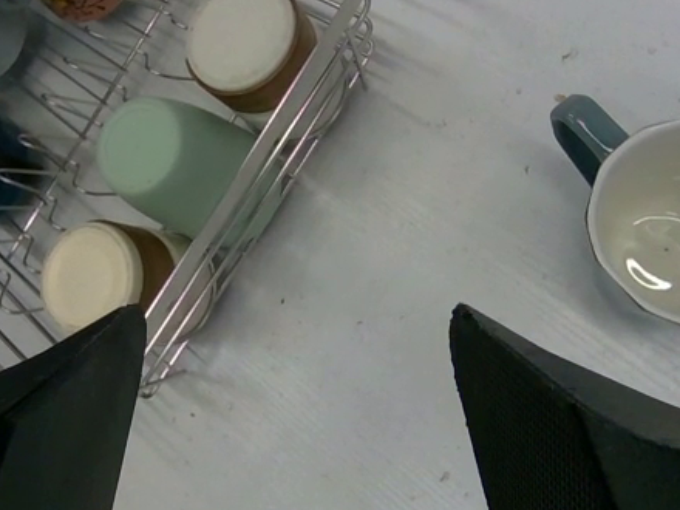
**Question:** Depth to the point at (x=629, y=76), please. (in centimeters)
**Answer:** Somewhere near 35.3 cm.

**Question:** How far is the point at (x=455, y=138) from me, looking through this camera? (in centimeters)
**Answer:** I'd say 38.1 cm.

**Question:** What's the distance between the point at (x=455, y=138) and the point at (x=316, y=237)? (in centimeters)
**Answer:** Just about 10.8 cm.

